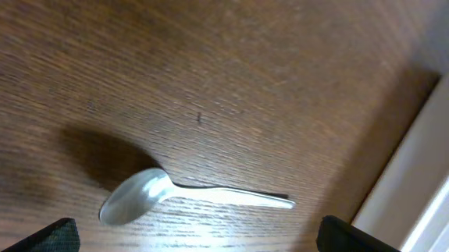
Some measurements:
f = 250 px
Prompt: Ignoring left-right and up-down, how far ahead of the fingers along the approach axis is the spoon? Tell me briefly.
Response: Looks like 1.7cm.

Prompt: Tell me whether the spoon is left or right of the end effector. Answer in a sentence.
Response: It's left for the spoon.

